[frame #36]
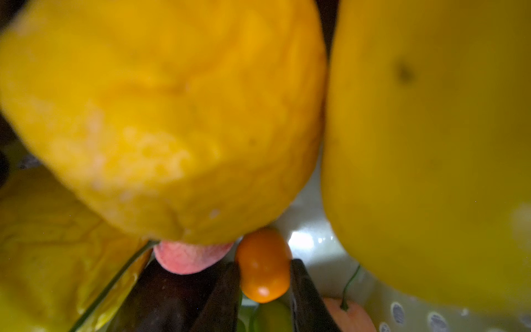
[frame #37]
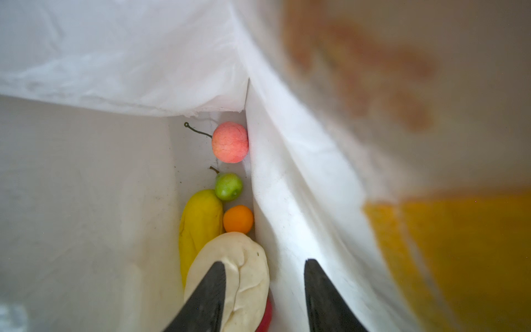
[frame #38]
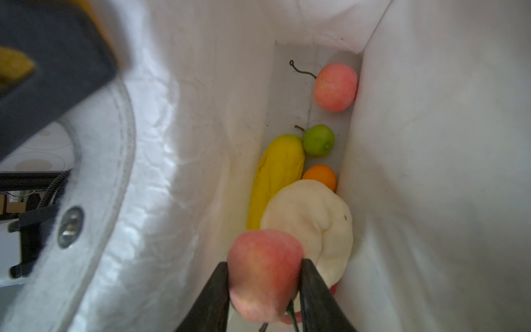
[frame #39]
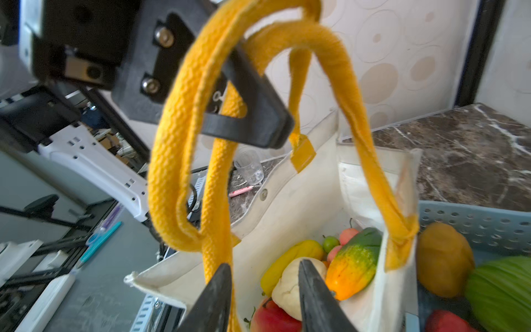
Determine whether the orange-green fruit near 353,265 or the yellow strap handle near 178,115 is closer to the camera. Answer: The yellow strap handle
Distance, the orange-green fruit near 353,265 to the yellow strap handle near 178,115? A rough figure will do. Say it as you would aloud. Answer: Twenty-seven centimetres
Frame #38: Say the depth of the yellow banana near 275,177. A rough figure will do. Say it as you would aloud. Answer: Eighteen centimetres
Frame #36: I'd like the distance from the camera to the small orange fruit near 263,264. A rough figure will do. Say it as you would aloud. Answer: Nine centimetres
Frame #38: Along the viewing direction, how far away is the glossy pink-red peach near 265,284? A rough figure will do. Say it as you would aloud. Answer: Eight centimetres
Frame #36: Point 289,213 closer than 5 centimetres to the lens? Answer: No
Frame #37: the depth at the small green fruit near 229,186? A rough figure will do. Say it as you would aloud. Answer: Twenty centimetres
